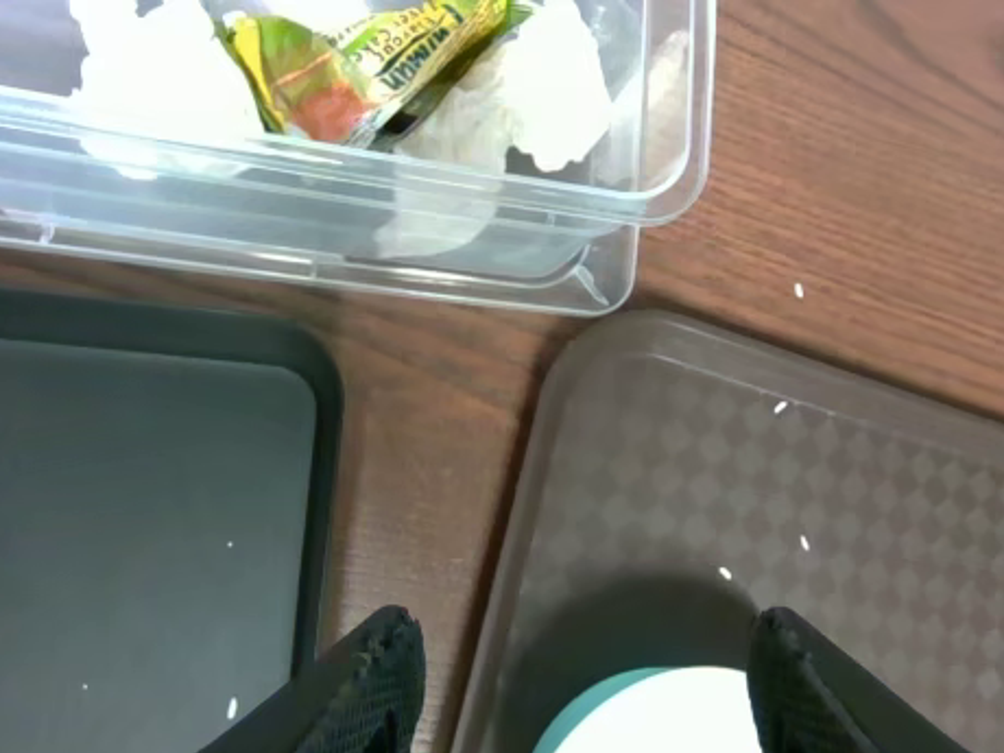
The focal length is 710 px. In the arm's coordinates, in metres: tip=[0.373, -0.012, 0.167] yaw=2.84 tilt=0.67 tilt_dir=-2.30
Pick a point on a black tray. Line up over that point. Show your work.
Black tray: pixel (108, 433)
Spot straight below the gripper: (430, 551)
Offset right in the image ~ -0.107 m
Offset up in the image ~ 0.040 m
Image right, in the arm's axes = (cos(yaw), sin(yaw)) = (cos(2.84), sin(2.84)) = (-0.955, 0.297)
Image up, in the arm's axes = (-sin(yaw), cos(yaw)) = (-0.297, -0.955)
Move = offset right * image right + offset up * image up = -0.107 * (-0.955, 0.297) + 0.040 * (-0.297, -0.955) = (0.090, -0.070) m
Goal = tip + move = (0.373, -0.012) + (0.090, -0.070) = (0.463, -0.082) m
Length of the move = sqrt(0.090**2 + (-0.070)**2) = 0.114 m
Already lined up (within 0.02 m)? 0.114 >= 0.02, so no
